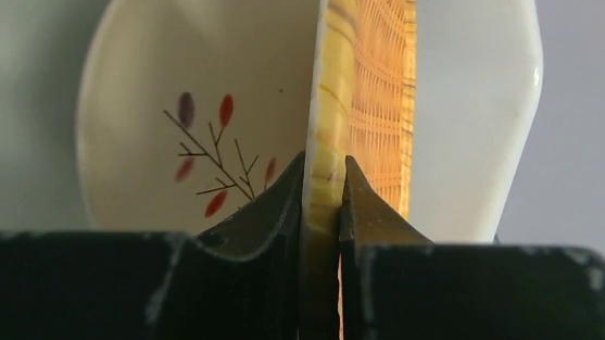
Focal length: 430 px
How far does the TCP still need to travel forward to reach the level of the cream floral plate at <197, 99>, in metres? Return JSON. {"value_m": 0.041}
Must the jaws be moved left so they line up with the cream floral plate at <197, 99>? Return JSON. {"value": true}
